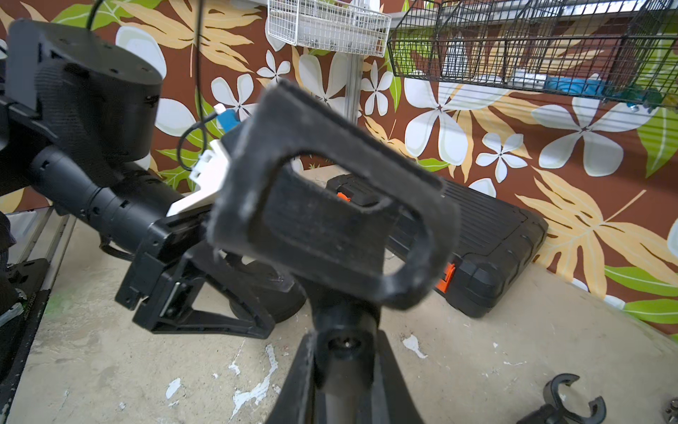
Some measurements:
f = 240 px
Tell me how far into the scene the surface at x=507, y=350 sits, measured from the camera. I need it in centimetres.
That's 30.6 centimetres.
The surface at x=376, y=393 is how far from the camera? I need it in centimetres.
About 6.2 centimetres.
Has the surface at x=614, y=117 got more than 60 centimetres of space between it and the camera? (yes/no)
No.
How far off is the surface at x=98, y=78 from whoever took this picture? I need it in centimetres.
It's about 14.3 centimetres away.
